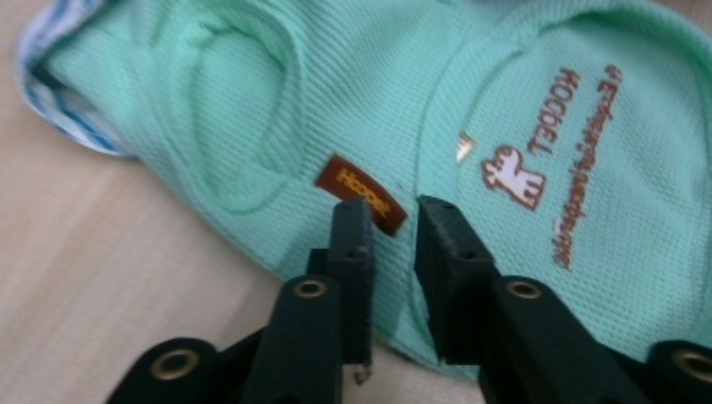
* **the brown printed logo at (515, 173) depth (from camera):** 14.1 cm
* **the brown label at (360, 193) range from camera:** 10.5 cm
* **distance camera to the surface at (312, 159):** 11.5 cm
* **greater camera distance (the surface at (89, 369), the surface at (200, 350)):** The surface at (89, 369)
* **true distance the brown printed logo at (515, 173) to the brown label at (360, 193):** 6.9 cm
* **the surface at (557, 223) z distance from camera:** 13.5 cm
